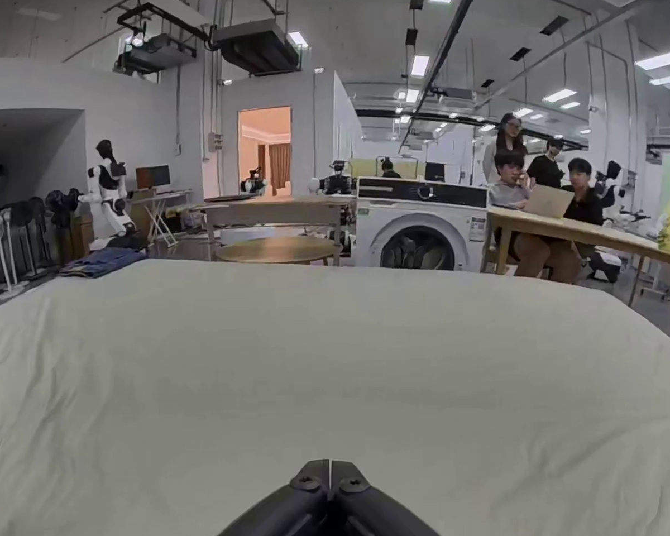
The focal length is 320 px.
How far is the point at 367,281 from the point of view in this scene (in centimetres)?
83.3

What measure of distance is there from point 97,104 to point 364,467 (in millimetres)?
5893

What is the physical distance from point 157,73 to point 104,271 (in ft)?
21.280

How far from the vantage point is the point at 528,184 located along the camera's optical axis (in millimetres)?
2212

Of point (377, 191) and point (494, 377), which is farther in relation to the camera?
point (377, 191)

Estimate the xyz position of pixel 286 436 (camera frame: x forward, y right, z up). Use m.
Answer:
(0.294, -0.051, -0.173)

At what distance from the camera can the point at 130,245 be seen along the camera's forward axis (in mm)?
3267

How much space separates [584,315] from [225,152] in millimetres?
6752

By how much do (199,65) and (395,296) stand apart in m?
6.618

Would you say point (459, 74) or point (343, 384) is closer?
point (343, 384)

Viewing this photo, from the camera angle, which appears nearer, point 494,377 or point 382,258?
point 494,377

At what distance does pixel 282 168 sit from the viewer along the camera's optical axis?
6.668 meters

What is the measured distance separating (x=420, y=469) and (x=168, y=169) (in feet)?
20.426

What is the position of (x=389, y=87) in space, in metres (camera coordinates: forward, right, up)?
(7.579, 1.413, 4.796)

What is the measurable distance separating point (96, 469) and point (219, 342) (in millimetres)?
287

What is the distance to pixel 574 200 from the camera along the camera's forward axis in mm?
2003

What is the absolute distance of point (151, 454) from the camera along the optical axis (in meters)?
0.247

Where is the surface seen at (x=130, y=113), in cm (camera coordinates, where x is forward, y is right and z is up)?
(448.7, -349.0, 287.7)

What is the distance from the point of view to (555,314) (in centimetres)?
64.2

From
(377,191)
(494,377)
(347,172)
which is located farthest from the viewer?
(347,172)

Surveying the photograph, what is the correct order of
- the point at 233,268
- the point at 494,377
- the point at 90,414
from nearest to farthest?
1. the point at 90,414
2. the point at 494,377
3. the point at 233,268

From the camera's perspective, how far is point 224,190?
6.394m

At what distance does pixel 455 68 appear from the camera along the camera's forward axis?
23.667 ft
